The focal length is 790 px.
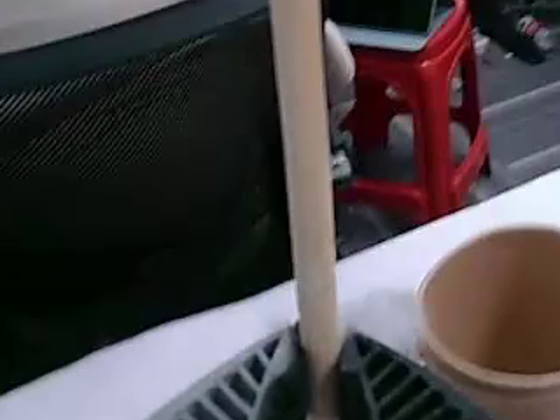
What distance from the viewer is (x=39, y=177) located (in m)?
0.593

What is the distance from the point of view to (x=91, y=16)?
0.529 metres

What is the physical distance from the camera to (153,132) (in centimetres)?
60.2

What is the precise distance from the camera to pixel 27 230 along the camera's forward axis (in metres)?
0.627

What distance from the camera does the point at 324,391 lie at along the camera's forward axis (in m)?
0.133

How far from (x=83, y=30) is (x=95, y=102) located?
0.053m

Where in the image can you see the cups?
[532,317]

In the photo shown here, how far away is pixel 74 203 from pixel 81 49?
0.442ft

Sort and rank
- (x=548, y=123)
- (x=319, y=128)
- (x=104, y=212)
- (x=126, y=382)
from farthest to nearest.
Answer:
(x=548, y=123), (x=104, y=212), (x=126, y=382), (x=319, y=128)

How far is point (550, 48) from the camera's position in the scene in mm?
1914

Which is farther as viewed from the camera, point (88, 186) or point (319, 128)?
point (88, 186)

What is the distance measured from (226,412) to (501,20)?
202.2 cm

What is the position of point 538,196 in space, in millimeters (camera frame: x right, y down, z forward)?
(177, -9, 534)

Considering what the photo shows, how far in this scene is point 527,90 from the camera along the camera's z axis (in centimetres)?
180.2

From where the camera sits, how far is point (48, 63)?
53.2cm

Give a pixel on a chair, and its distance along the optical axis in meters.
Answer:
[60,149], 0.581 meters

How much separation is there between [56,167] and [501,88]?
142.4 centimetres

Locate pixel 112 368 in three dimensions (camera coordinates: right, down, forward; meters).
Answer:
(-0.097, 0.092, 0.477)

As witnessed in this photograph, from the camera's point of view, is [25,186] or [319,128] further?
[25,186]
